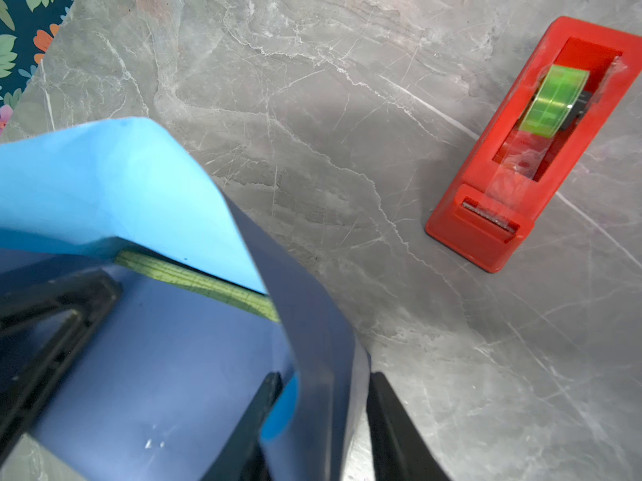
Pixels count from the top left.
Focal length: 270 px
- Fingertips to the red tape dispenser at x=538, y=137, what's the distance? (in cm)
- 19.1 centimeters.
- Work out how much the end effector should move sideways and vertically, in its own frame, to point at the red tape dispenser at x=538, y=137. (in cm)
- 13.9 centimeters right; 6.1 centimeters up.
